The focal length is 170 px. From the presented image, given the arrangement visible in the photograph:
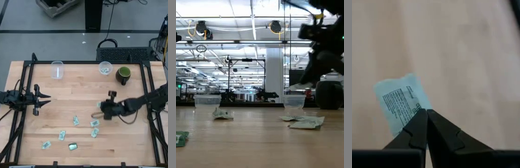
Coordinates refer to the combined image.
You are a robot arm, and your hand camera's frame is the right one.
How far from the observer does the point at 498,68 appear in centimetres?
31.8

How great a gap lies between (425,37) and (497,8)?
22.9 cm

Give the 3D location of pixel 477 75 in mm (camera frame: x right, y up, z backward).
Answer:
(64, 14, -278)

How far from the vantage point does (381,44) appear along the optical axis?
0.622ft

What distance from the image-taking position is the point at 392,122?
10.8 cm

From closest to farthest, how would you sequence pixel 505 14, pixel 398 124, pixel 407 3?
pixel 398 124, pixel 407 3, pixel 505 14

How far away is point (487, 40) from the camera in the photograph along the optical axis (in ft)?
1.06

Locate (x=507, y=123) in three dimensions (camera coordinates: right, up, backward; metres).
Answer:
(0.112, -0.064, -0.285)

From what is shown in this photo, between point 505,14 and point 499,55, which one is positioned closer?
point 499,55

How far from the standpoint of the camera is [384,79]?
0.18 m

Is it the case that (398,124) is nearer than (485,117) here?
Yes

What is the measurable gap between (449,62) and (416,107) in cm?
14.6

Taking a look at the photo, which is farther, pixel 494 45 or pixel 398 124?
pixel 494 45

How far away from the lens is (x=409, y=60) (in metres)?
0.21

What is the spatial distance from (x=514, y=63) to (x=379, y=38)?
0.28 meters

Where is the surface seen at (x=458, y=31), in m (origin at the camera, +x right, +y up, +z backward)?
(0.035, 0.086, -0.282)

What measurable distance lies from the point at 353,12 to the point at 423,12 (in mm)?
105

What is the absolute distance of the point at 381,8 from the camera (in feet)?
0.67

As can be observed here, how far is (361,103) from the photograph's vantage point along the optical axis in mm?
157

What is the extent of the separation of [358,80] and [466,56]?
176 millimetres

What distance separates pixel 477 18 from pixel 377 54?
22.1 centimetres

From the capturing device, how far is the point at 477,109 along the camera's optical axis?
254mm

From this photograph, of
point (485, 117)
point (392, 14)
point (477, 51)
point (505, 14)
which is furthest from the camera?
point (505, 14)
